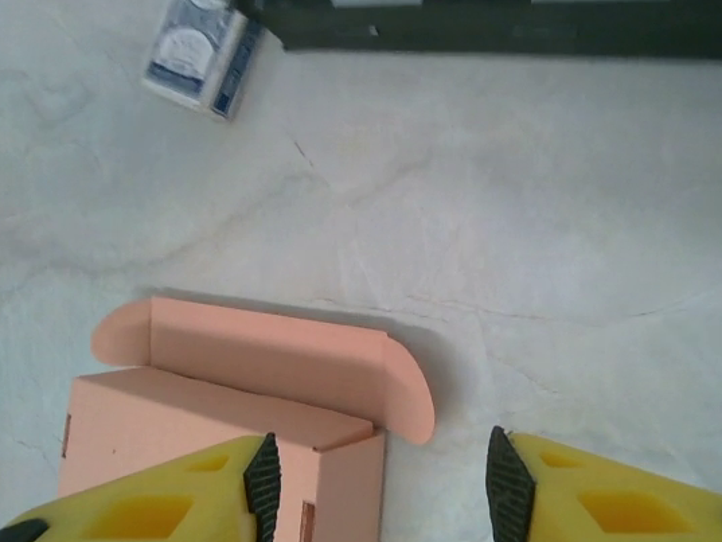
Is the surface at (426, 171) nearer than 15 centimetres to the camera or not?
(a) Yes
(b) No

b

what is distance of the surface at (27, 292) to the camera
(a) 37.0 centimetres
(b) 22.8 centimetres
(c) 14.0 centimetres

a

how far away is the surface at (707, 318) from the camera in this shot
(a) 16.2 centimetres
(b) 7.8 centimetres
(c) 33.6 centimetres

a

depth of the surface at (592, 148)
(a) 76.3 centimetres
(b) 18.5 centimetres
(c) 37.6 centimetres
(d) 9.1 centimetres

b

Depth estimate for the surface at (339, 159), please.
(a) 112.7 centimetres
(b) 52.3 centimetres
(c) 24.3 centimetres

c

